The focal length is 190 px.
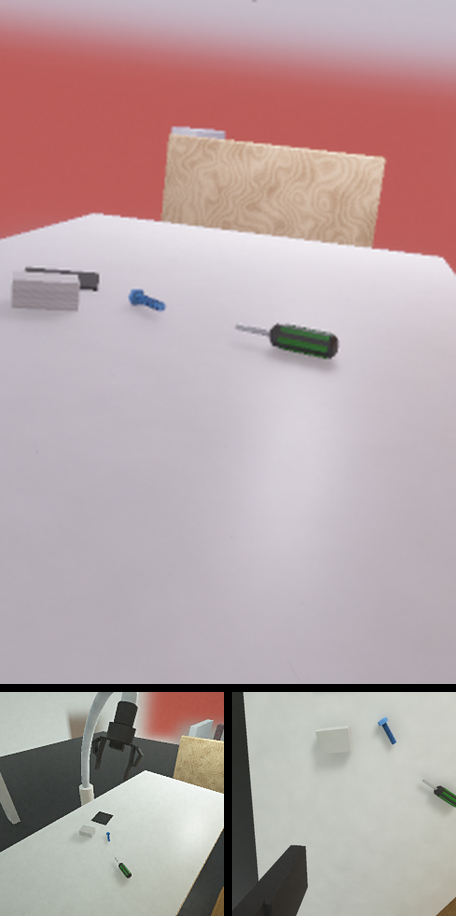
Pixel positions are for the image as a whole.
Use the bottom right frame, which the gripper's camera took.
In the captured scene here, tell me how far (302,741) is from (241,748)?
4.087 feet

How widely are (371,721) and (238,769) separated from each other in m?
1.47

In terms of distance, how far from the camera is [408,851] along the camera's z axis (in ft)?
1.60

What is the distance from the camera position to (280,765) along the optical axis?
1.418ft

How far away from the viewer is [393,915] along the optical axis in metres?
0.67

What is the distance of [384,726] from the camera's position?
1.068ft

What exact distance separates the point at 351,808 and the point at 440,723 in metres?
0.25

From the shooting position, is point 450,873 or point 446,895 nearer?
point 450,873

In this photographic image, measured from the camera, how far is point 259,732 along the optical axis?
400mm

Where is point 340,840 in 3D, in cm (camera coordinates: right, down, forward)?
(-0.8, 10.1, 51.9)

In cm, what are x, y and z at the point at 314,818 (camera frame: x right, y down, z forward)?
(-7.7, 3.7, 49.6)

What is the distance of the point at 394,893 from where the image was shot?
0.60m

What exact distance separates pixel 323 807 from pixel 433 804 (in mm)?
256

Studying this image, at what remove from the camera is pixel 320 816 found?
48.8cm

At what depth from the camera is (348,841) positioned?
51.4 centimetres

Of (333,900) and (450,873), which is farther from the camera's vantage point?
(333,900)

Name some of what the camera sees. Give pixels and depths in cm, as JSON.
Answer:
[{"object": "screwdriver", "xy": [445, 794], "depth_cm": 35.8}, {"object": "bolt", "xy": [387, 730], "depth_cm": 32.9}]
